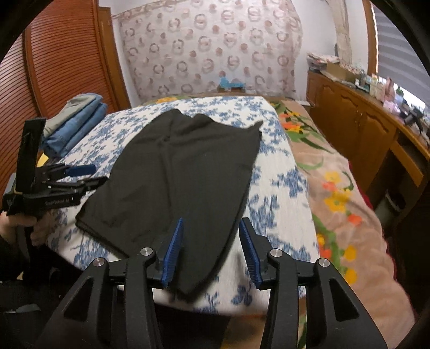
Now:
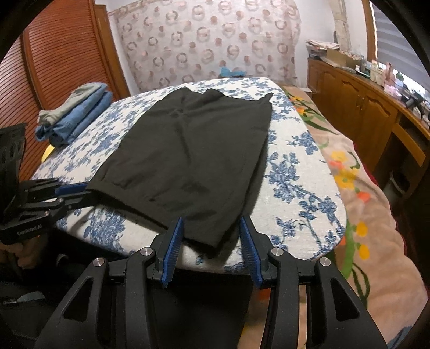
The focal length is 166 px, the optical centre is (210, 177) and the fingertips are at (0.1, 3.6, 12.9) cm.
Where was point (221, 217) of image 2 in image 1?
[199, 266]
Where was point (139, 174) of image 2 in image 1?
[124, 211]
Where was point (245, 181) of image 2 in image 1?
[225, 227]
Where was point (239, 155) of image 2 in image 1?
[221, 198]
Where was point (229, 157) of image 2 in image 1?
[211, 199]
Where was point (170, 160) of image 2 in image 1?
[154, 197]
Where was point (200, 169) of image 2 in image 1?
[182, 210]
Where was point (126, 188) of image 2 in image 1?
[112, 226]
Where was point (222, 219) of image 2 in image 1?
[199, 268]
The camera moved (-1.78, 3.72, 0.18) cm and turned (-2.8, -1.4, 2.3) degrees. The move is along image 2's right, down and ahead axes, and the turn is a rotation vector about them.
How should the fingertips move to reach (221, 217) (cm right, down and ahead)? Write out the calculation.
In image 1: (199, 266)
Lens distortion: too large to triangulate
Depth by eye ≈ 12.1 cm
Right of the camera = (x − centre x) × depth ÷ focal length = (221 − 210) × 12.1 ÷ 166 = 0.8 cm
Down from the camera = (y − centre y) × depth ÷ focal length = (217 − 177) × 12.1 ÷ 166 = 2.9 cm
Offset = (right, down, depth) − fingertips = (0.8, 2.9, 12.1) − (0.1, 3.6, 12.9) = (0.7, -0.7, -0.8) cm
Between the fingers? yes
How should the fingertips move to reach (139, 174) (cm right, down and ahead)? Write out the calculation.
In image 1: (124, 211)
Lens distortion: too large to triangulate
Depth by eye ≈ 16.6 cm
Right of the camera ≈ -7.6 cm
Down from the camera ≈ -0.4 cm
Offset = (right, down, depth) − fingertips = (-7.6, -0.4, 16.6) − (0.1, 3.6, 12.9) = (-7.7, -4.0, 3.7) cm
Between the fingers? no
